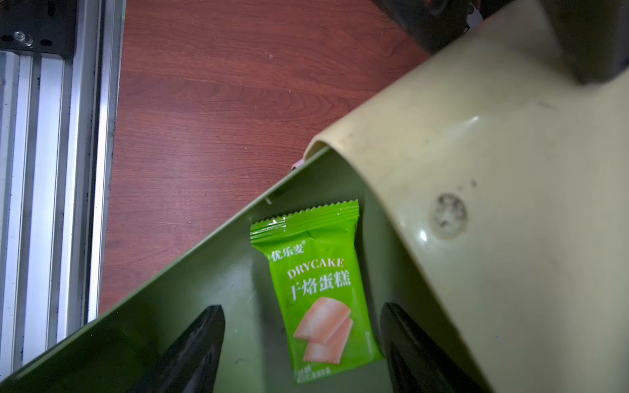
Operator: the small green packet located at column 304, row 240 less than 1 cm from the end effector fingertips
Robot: No
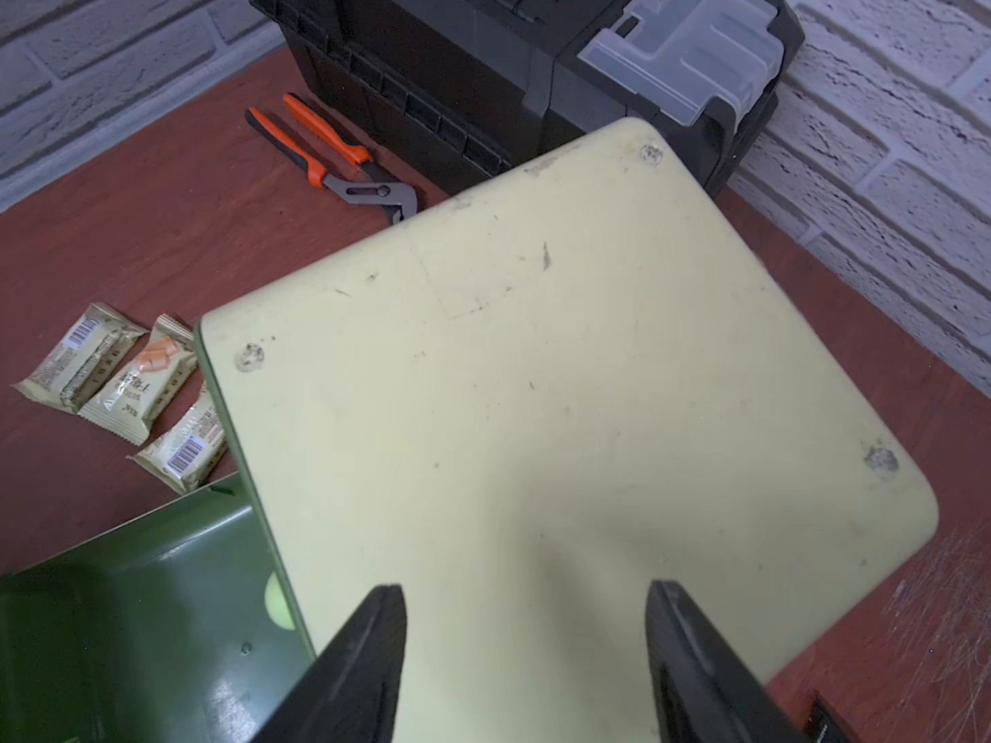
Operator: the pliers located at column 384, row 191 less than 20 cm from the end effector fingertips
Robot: No
